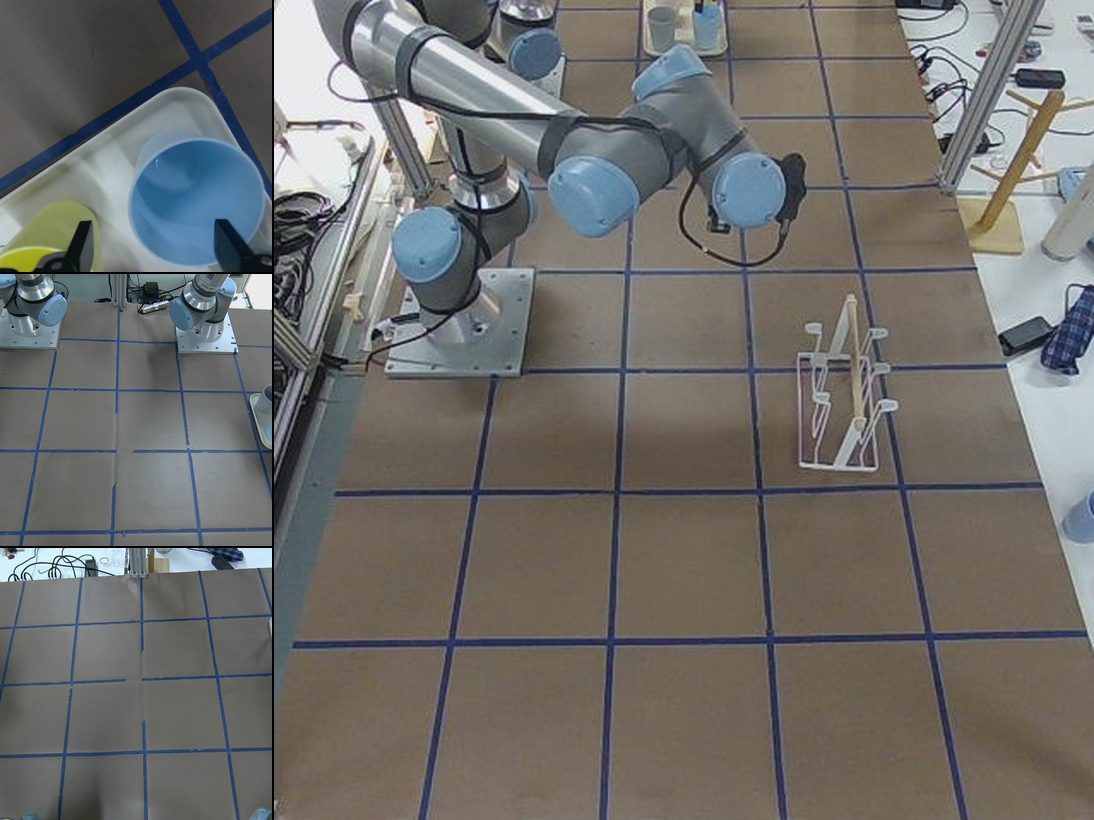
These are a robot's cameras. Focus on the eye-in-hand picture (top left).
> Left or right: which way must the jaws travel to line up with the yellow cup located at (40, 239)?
Left.
